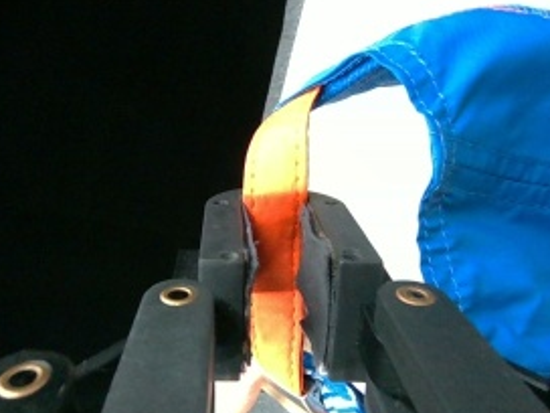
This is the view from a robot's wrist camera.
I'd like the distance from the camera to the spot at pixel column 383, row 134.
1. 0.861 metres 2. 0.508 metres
2

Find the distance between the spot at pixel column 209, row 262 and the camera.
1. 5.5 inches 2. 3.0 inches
2

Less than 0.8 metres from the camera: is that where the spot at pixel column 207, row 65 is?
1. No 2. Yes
1

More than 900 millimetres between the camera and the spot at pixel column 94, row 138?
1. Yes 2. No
1

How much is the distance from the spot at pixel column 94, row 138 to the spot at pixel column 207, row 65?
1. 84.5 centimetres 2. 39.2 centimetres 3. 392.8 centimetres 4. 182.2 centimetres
2

